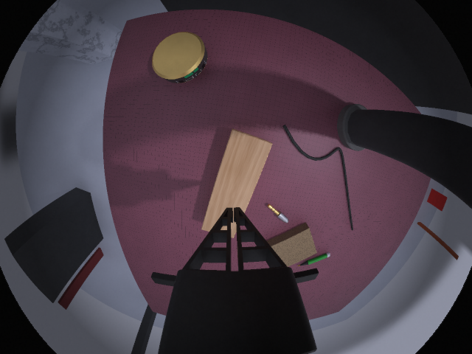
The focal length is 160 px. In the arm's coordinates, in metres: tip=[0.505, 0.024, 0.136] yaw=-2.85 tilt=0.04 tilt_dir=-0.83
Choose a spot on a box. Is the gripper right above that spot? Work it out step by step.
Box: at (294, 245)
Going straight down, the gripper lands at: (233, 191)
Offset right in the picture ≈ 0.128 m
Offset up in the picture ≈ -0.138 m
Picture right, in the arm's axes = (cos(yaw), sin(yaw)) = (cos(-2.85), sin(-2.85)) = (-0.958, -0.287)
Picture up, in the arm's axes = (-sin(yaw), cos(yaw)) = (0.287, -0.958)
Move = offset right × picture right + offset up × picture up = 0.128 × (-0.958, -0.287) + (-0.138) × (0.287, -0.958) = (-0.162, 0.095) m
Goal = tip + move = (0.505, 0.024) + (-0.162, 0.095) = (0.343, 0.119) m
Length of the move = √((-0.162)² + 0.095²) = 0.188 m
Lined up (within 0.02 m)? 0.188 ≥ 0.02, so no
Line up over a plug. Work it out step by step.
Plug: at (279, 214)
Going straight down, the gripper lands at: (233, 191)
Offset right in the picture ≈ 0.085 m
Offset up in the picture ≈ -0.062 m
Picture right, in the arm's axes = (cos(yaw), sin(yaw)) = (cos(-2.85), sin(-2.85)) = (-0.958, -0.287)
Picture up, in the arm's axes = (-sin(yaw), cos(yaw)) = (0.287, -0.958)
Move = offset right × picture right + offset up × picture up = 0.085 × (-0.958, -0.287) + (-0.062) × (0.287, -0.958) = (-0.099, 0.035) m
Goal = tip + move = (0.505, 0.024) + (-0.099, 0.035) = (0.406, 0.059) m
Length of the move = √((-0.099)² + 0.035²) = 0.105 m
Already lined up (within 0.02 m)? 0.105 ≥ 0.02, so no
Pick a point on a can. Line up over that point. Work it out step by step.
Can: at (180, 57)
Going straight down, the gripper lands at: (233, 191)
Offset right in the picture ≈ -0.074 m
Offset up in the picture ≈ 0.204 m
Picture right, in the arm's axes = (cos(yaw), sin(yaw)) = (cos(-2.85), sin(-2.85)) = (-0.958, -0.287)
Picture up, in the arm's axes = (-sin(yaw), cos(yaw)) = (0.287, -0.958)
Move = offset right × picture right + offset up × picture up = -0.074 × (-0.958, -0.287) + 0.204 × (0.287, -0.958) = (0.129, -0.174) m
Goal = tip + move = (0.505, 0.024) + (0.129, -0.174) = (0.634, -0.150) m
Length of the move = √(0.129² + (-0.174)²) = 0.217 m
Already lined up (within 0.02 m)? 0.217 ≥ 0.02, so no
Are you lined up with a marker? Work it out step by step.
Marker: at (316, 259)
Going straight down, the gripper lands at: (233, 191)
Offset right in the picture ≈ 0.213 m
Offset up in the picture ≈ -0.217 m
Picture right, in the arm's axes = (cos(yaw), sin(yaw)) = (cos(-2.85), sin(-2.85)) = (-0.958, -0.287)
Picture up, in the arm's axes = (-sin(yaw), cos(yaw)) = (0.287, -0.958)
Move = offset right × picture right + offset up × picture up = 0.213 × (-0.958, -0.287) + (-0.217) × (0.287, -0.958) = (-0.266, 0.147) m
Goal = tip + move = (0.505, 0.024) + (-0.266, 0.147) = (0.239, 0.171) m
Length of the move = √((-0.266)² + 0.147²) = 0.304 m
Lined up (within 0.02 m)? 0.304 ≥ 0.02, so no
